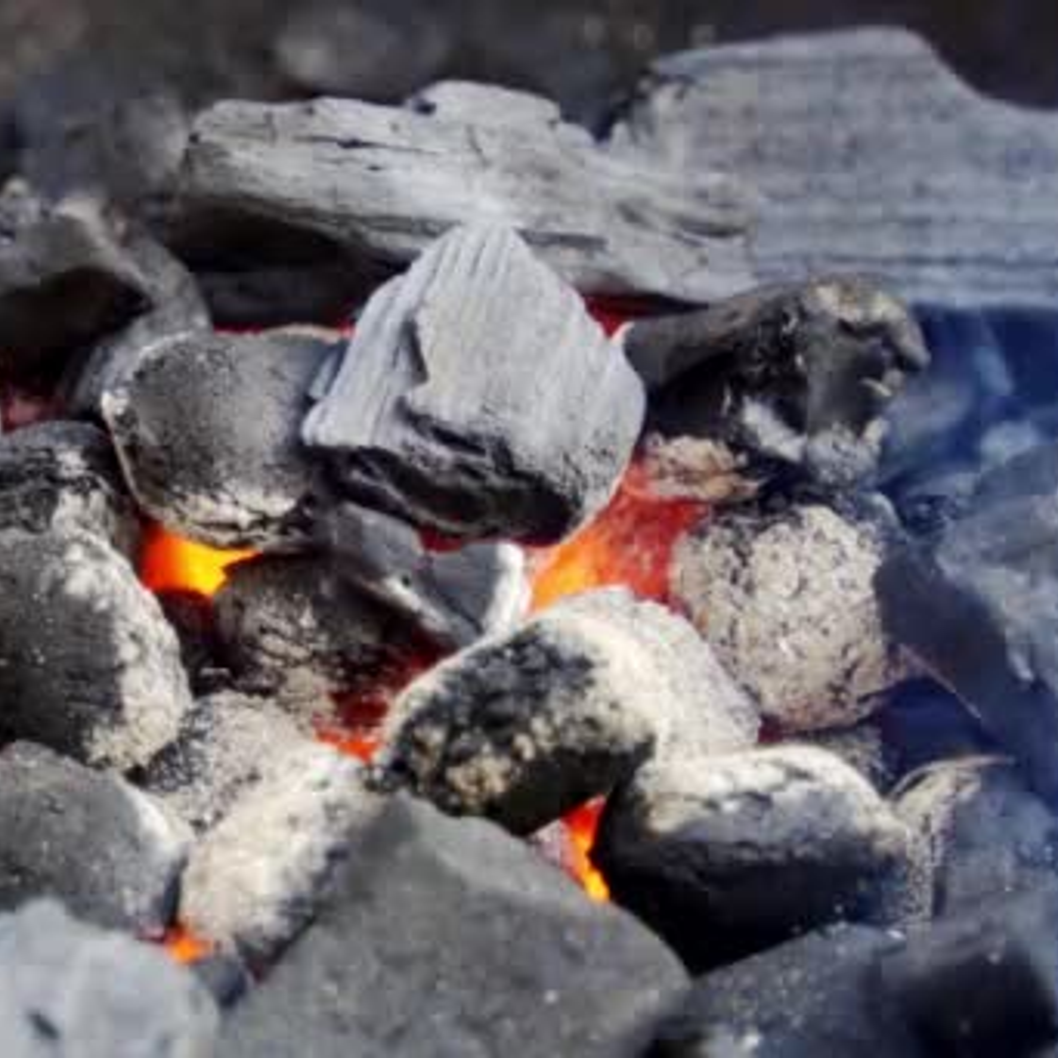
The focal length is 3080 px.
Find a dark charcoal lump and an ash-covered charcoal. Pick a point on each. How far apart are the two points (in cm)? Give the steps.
Dark charcoal lump: at (38, 842), depth ≈ 51.7 cm
Ash-covered charcoal: at (450, 184), depth ≈ 63.8 cm
Difference in the image plane ≈ 14.7 cm
Depth difference = 63.8 - 51.7 = 12.1 cm
Total distance = sqrt(difference in the image plane^2 + depth difference^2) = sqrt(14.7^2 + 12.1^2) = 19.0 cm
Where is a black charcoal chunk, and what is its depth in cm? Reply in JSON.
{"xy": [481, 397], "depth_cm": 56.6}
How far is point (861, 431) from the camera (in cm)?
60.7
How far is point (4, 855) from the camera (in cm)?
51.7
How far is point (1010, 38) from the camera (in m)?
0.747
